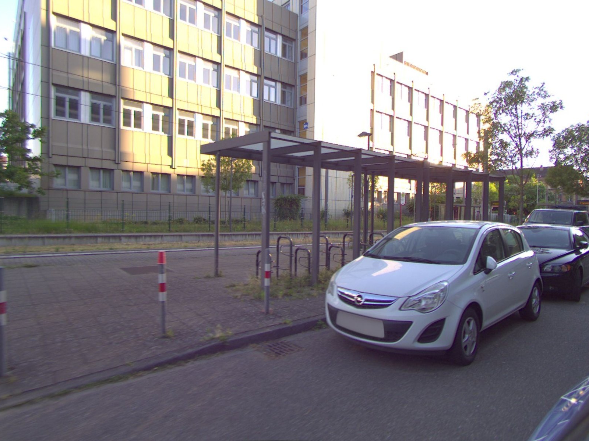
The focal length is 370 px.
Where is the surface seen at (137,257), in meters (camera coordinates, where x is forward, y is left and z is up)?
(8.97, 3.93, -0.90)

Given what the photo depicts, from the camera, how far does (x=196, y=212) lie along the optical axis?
28071 millimetres

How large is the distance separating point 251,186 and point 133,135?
11755 mm

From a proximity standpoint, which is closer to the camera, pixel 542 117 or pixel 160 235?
pixel 542 117

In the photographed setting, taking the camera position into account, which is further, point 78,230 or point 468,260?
point 78,230

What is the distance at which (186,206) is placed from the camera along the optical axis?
30504mm

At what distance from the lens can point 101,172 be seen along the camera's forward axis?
86.3ft

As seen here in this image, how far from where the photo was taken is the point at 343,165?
10.7 metres

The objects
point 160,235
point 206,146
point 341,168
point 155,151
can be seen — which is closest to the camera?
point 206,146

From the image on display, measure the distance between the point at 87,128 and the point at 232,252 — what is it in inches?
821

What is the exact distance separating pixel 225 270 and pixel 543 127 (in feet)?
48.0

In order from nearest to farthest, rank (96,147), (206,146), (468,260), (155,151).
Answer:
(468,260) → (206,146) → (96,147) → (155,151)

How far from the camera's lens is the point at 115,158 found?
87.3 ft

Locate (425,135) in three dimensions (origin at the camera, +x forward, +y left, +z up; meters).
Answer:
(54.73, -19.23, 12.18)

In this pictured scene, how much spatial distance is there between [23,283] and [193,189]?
1016 inches

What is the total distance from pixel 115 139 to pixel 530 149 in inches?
1017

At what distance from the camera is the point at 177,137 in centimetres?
2987

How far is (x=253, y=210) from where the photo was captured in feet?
115

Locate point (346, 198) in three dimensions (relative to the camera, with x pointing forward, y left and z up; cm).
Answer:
(3929, -547, 231)

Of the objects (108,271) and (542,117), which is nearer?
(108,271)

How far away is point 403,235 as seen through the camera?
518 cm

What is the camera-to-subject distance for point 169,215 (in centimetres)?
2558

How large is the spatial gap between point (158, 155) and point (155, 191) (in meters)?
2.80
